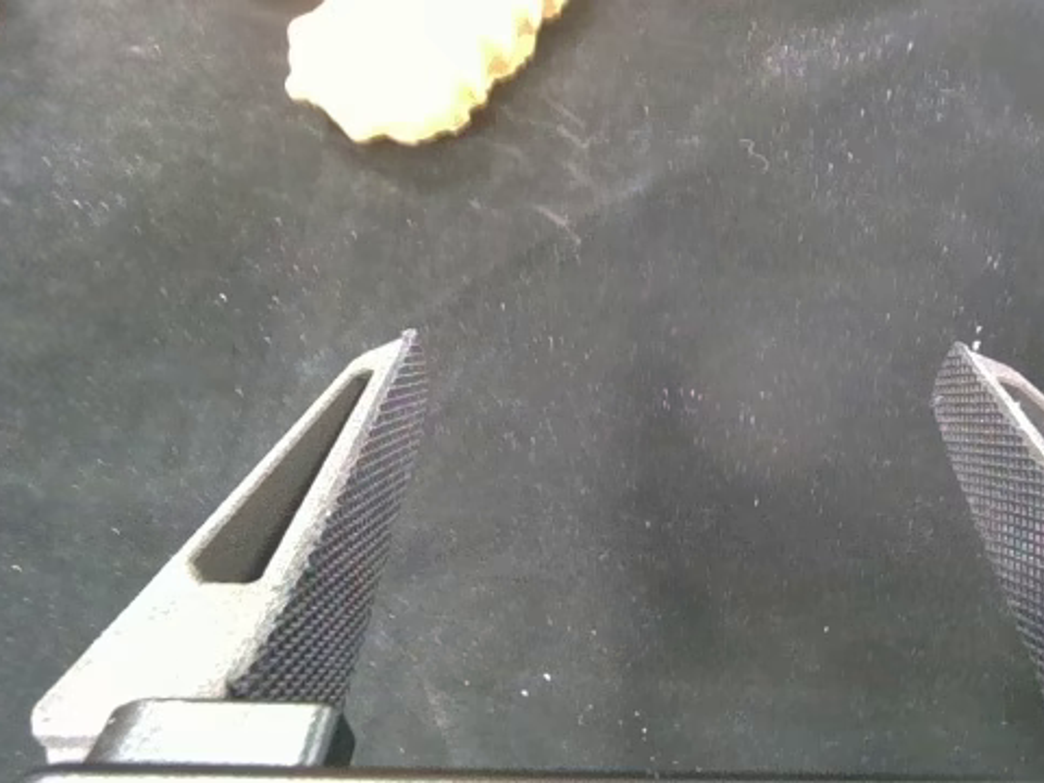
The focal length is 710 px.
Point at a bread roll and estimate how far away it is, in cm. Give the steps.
Location: (418, 64)
Endpoints: (290, 72), (514, 72)
Size in pixels = 514 - 290 = 224 px
Physical size: about 7.1 cm
Distance from the camera = focal length * physical size / size in pixels = 710 * 7.1 / 224 = 22.5 cm
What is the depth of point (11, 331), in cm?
20.3
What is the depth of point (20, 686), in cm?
16.5
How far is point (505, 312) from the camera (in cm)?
20.7
